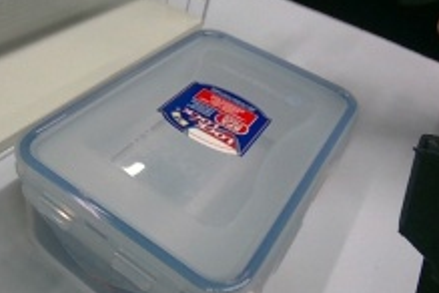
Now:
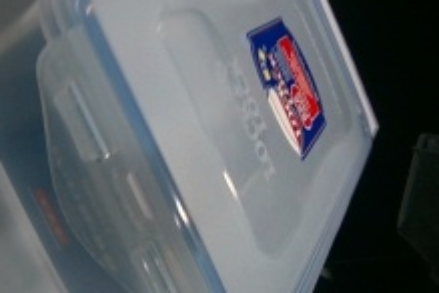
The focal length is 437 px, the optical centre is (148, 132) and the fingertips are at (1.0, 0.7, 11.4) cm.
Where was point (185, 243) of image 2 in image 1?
[134, 242]
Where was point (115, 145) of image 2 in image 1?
[72, 212]
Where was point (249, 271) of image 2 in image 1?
[200, 242]
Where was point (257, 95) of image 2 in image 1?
[175, 139]
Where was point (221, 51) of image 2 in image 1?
[136, 130]
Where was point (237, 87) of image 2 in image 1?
[154, 144]
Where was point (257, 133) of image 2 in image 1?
[181, 160]
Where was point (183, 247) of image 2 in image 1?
[134, 245]
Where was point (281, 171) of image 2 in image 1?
[217, 172]
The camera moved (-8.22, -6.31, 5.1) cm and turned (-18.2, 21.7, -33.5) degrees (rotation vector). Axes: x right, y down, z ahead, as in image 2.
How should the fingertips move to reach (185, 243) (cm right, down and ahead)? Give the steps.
In image 1: (134, 242)
Lens distortion: small
Corrected for the turn = (134, 242) rotated by (18.2, -21.7, 33.5) degrees = (-56, 32)
Disparity in x = -56 − 185 = -241 px
Pixels from centre = -56 − 148 = -204 px
Depth = (focal length × move right − pixels from centre × move ahead) ÷ disparity = (437 × (-8.22) − (-204) × 5.1) ÷ (-241) = (-3592.14 − (-1040.4)) ÷ (-241) = -2551.74 ÷ (-241) = 10.6 cm
Right of the camera = (x − centre x) × depth ÷ focal length = (185 − 148) × 10.6 ÷ 437 = 0.9 cm
Down from the camera = (y − centre y) × depth ÷ focal length = (243 − 132) × 10.6 ÷ 437 = 2.7 cm
From the fingertips = (right, down, depth) − fingertips = (0.9, 2.7, 10.6) − (1.0, 0.7, 11.4) = (-0.1, 2.0, -0.8) cm
If I closed now, would that point be between the fingertips? maybe
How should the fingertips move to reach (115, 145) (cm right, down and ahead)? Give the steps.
In image 1: (72, 212)
Lens distortion: small
Corrected for the turn = (72, 212) rotated by (18.2, -21.7, 33.5) degrees = (-109, -40)
Disparity in x = -109 − 115 = -224 px
Pixels from centre = -109 − 148 = -257 px
Depth = (focal length × move right − pixels from centre × move ahead) ÷ disparity = (437 × (-8.22) − (-257) × 5.1) ÷ (-224) = (-3592.14 − (-1310.7)) ÷ (-224) = -2281.44 ÷ (-224) = 10.2 cm
Right of the camera = (x − centre x) × depth ÷ focal length = (115 − 148) × 10.2 ÷ 437 = -0.8 cm
Down from the camera = (y − centre y) × depth ÷ focal length = (145 − 132) × 10.2 ÷ 437 = 0.3 cm
From the fingertips = (right, down, depth) − fingertips = (-0.8, 0.3, 10.2) − (1.0, 0.7, 11.4) = (-1.8, -0.4, -1.2) cm
If I closed now, would that point be between the fingertips? yes
